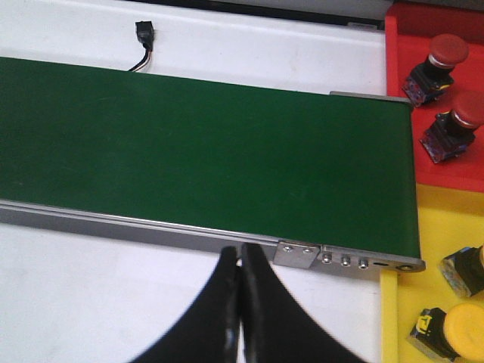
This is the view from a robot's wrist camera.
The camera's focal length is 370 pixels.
Suppose the photo fades out column by column, beginning on the right. Is the red tray located at (454, 171) gone before the middle of the picture?
A. yes
B. no
A
If you guide a person facing the camera toward the red tray located at (454, 171) by clock directions, with 12 straight ahead, is it closer to 9 o'clock or 3 o'clock?
A. 3 o'clock
B. 9 o'clock
B
